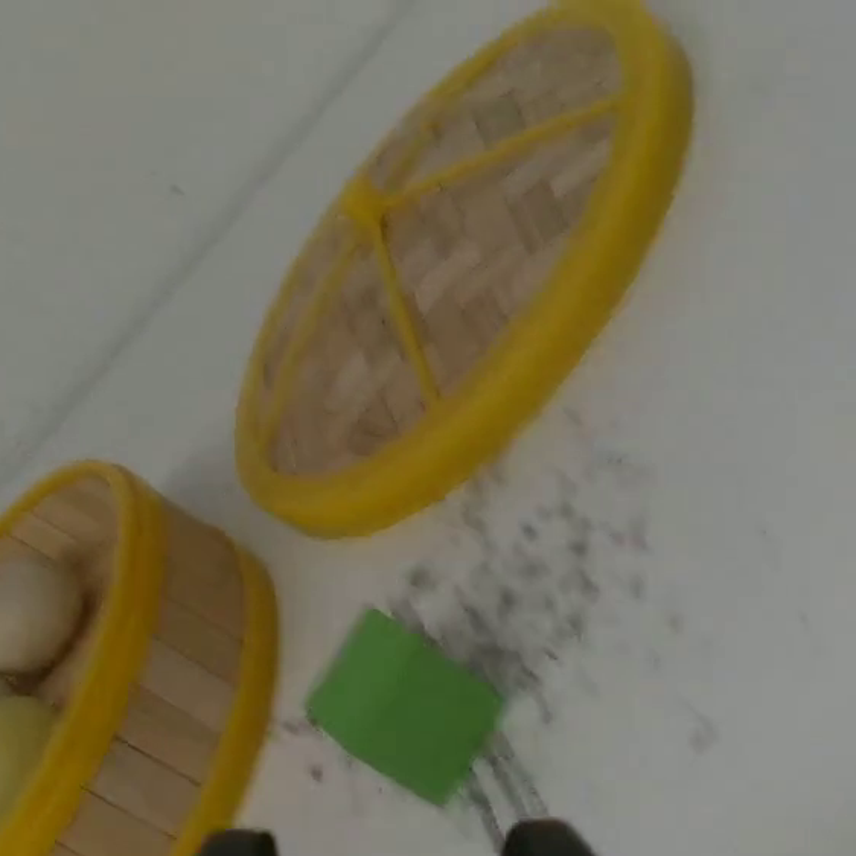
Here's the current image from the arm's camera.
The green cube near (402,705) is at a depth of 36.7 cm.
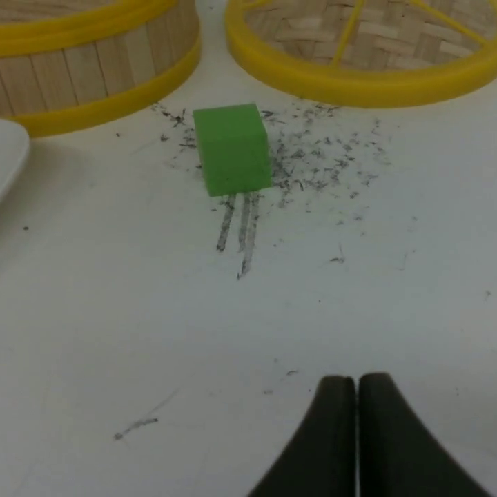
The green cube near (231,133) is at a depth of 33.2 cm.
